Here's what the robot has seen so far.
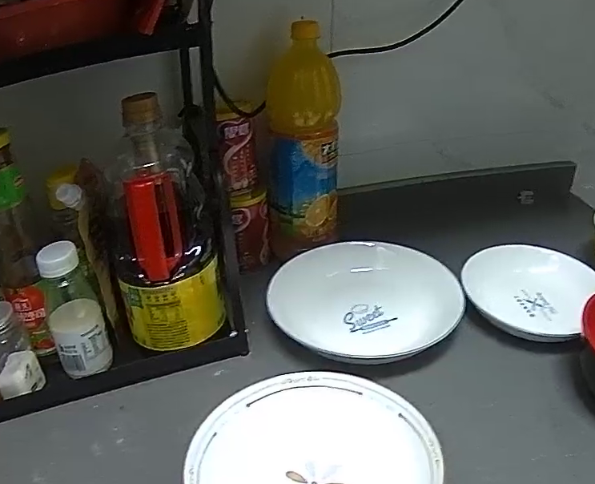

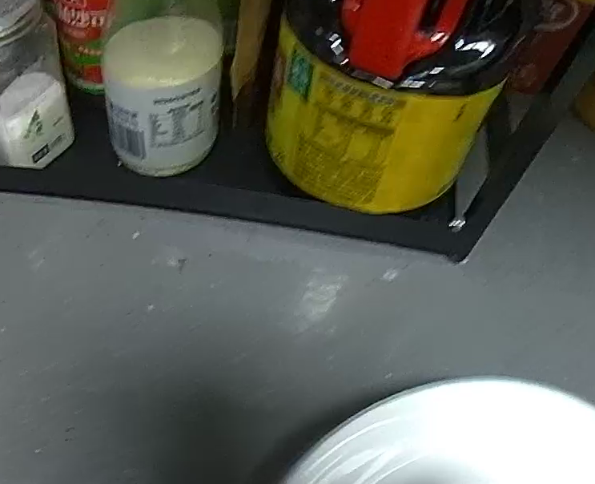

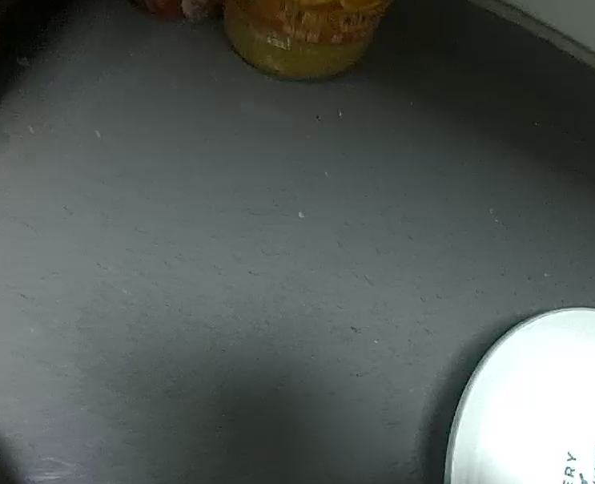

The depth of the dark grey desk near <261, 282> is 245 millimeters.
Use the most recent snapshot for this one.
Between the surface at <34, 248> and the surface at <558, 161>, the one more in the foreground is the surface at <34, 248>.
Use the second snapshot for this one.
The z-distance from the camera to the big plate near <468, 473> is 219 millimeters.
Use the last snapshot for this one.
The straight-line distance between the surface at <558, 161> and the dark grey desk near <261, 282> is 201 millimeters.
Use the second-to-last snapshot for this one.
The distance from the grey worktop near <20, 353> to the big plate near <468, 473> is 200 millimeters.
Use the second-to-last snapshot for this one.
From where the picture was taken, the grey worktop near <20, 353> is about 243 millimeters away.
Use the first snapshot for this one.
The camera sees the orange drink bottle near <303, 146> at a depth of 626 millimeters.
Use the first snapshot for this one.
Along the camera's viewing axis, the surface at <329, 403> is 486 millimeters out.
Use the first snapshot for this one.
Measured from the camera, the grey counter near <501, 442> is 462 millimeters away.
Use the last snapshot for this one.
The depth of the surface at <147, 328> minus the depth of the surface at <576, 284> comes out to -65 millimeters.
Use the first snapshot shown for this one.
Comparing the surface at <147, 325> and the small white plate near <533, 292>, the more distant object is the small white plate near <533, 292>.
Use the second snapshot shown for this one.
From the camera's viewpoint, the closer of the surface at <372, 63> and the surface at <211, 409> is the surface at <372, 63>.
